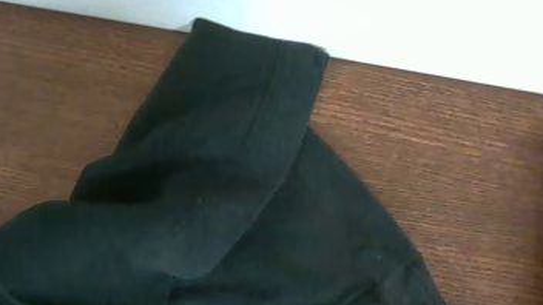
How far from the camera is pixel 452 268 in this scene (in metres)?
0.227

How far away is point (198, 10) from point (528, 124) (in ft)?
0.546

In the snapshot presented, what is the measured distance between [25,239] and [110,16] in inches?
4.85

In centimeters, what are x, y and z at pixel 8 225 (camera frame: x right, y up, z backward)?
(-11.6, -3.2, -21.0)

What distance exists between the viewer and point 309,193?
0.769 ft

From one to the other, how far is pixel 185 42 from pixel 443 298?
0.171 metres

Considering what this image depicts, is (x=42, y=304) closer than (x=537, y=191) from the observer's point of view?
Yes

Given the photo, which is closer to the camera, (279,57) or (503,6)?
(503,6)

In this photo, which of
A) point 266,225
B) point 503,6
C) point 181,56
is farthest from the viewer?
point 181,56

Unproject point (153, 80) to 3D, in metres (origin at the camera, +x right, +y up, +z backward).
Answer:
(-0.060, 0.036, -0.250)

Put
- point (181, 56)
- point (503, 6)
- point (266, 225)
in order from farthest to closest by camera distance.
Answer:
point (181, 56) → point (266, 225) → point (503, 6)

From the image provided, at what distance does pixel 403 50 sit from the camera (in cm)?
24.2

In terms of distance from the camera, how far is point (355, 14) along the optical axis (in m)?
0.226

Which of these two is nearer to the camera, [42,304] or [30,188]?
[42,304]

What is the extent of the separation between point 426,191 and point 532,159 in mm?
53

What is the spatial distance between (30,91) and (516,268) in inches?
9.69

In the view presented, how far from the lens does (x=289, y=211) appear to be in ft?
0.759

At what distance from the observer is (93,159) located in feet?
0.782

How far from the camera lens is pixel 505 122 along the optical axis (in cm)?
24.8

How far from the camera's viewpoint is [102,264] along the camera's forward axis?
0.674 ft

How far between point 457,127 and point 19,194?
0.698 ft

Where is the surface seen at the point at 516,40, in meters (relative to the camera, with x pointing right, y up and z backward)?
(0.103, 0.047, -0.222)

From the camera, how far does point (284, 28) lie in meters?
0.244
